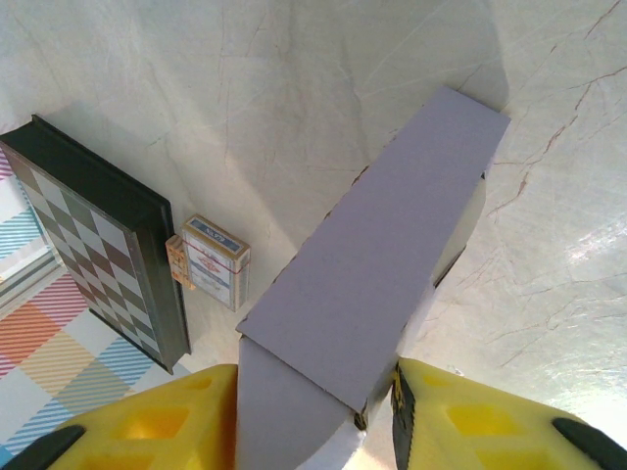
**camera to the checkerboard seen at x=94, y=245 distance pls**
39.7 centimeters.

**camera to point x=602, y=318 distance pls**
18.3 centimeters.

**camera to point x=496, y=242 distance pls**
18.9 centimeters.

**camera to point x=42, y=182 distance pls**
36.4 centimeters.

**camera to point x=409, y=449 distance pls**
7.5 centimeters.

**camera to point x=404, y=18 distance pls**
14.8 centimeters.

